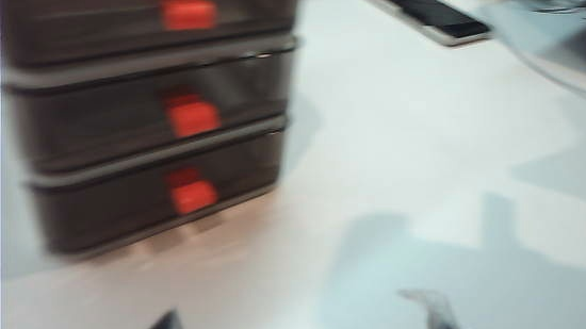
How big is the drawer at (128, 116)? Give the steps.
Physical size ≈ 12.9 cm
Edge pixels: (19, 132), (288, 93)
Size in the image = √((288 - 19)² + (132 - 93)²) = 272 px
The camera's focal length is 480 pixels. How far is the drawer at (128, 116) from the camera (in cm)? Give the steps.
Distance = focal length × physical size / size in the image = 480 × 12.9 / 272 = 22.8 cm
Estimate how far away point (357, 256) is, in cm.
27.2
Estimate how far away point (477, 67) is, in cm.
50.2
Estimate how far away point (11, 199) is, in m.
0.269
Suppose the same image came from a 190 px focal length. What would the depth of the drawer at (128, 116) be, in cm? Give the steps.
Distance = focal length × physical size / size in the image = 190 × 12.9 / 272 = 9.0 cm
